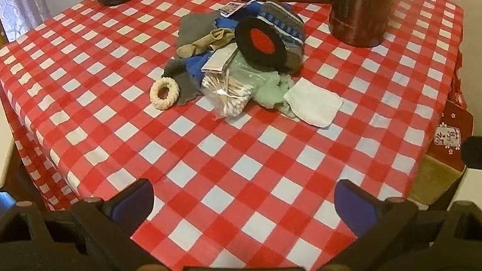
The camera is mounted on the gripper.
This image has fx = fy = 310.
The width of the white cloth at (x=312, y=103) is 74 mm.
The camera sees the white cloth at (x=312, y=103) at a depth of 430 mm.
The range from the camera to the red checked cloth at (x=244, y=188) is 345 mm.
